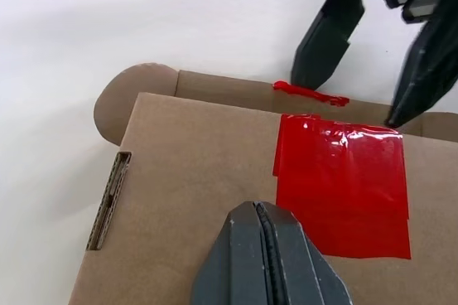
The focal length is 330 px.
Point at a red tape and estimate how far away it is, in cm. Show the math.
Position in the image: (339, 171)
Endpoints: (277, 186), (406, 186)
Span in pixels = 406 - 277 = 129 px
True span: about 4.2 cm
Distance from the camera = focal length * true span / span in pixels = 330 * 4.2 / 129 = 10.7 cm
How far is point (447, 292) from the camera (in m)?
0.094
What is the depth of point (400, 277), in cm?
9.6
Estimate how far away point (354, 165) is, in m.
0.107
